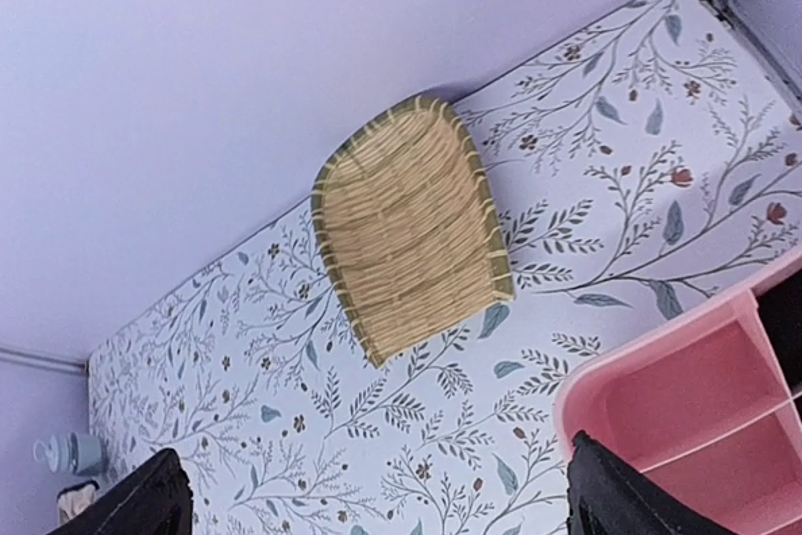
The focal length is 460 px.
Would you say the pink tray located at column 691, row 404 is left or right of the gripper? Right.
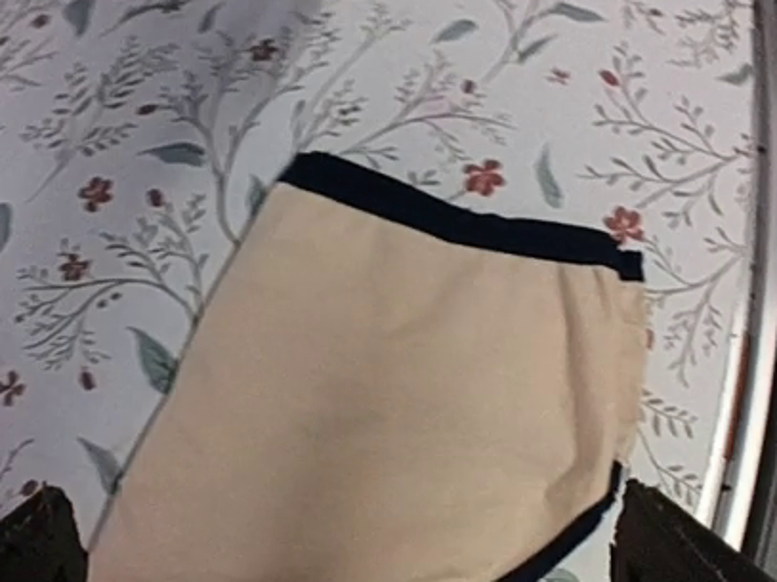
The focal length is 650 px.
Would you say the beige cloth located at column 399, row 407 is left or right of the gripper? Right.
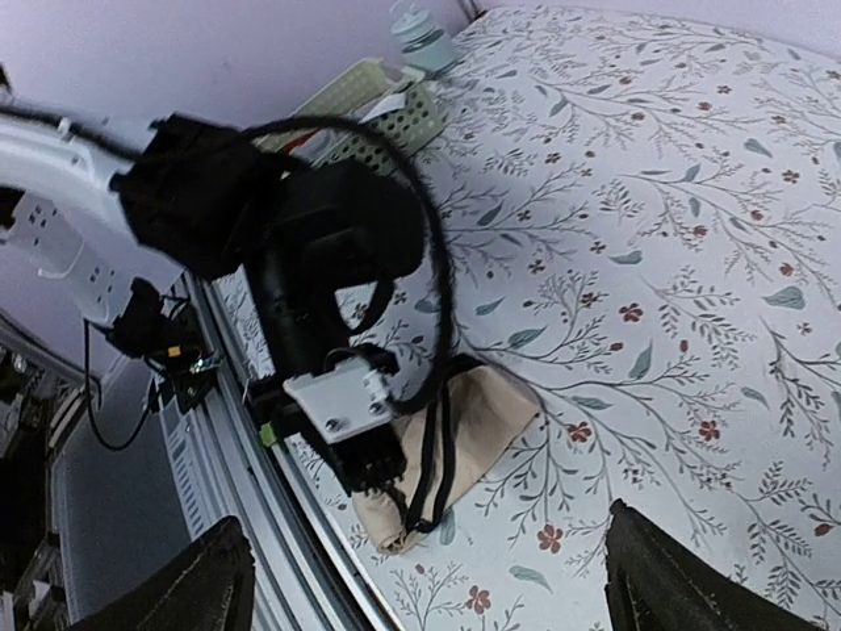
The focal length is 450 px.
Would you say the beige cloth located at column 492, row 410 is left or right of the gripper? Right.
